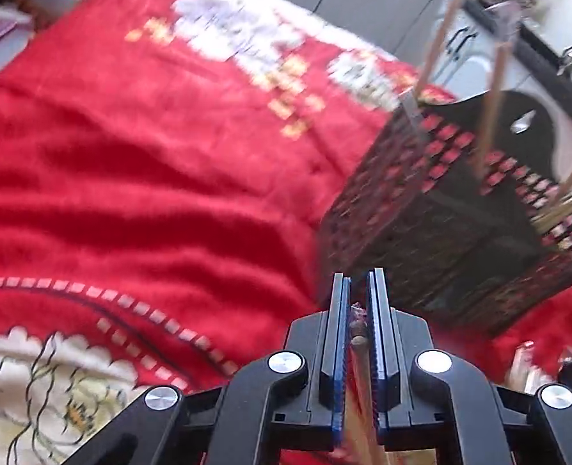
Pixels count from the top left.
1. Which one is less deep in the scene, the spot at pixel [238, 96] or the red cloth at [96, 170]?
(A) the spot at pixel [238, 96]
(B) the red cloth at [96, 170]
B
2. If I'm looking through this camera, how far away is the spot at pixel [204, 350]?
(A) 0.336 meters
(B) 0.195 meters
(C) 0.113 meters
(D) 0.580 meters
B
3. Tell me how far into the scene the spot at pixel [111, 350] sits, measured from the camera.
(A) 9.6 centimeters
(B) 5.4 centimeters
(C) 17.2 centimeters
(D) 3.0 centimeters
C
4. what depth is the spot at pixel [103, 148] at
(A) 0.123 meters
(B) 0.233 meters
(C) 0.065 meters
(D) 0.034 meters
B
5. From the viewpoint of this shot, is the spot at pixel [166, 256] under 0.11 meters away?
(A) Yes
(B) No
B
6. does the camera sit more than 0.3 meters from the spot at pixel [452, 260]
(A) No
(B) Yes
A
